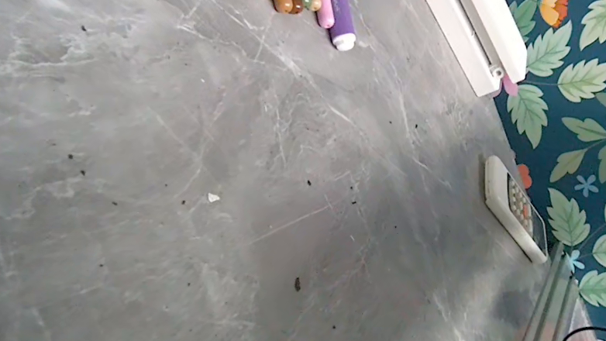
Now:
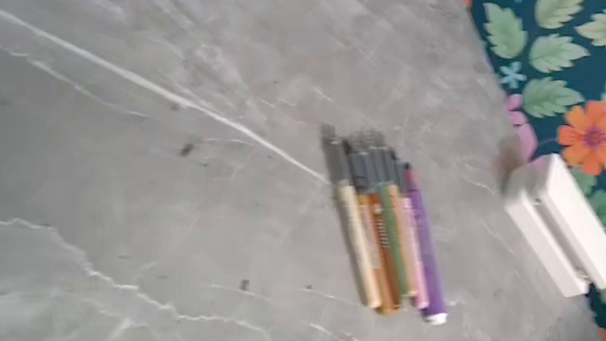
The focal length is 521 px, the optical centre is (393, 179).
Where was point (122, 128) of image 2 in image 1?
out of view
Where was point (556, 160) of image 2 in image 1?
out of view
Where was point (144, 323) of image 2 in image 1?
out of view
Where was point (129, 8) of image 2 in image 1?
out of view
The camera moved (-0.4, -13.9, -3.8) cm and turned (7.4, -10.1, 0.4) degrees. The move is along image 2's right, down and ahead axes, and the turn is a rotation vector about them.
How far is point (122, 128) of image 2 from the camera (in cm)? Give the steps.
Same point in image 1: out of view, so can't triangulate
Estimated depth: about 26.8 cm
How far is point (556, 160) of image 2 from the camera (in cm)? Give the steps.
Same point in image 1: out of view, so can't triangulate
Estimated depth: about 55.6 cm
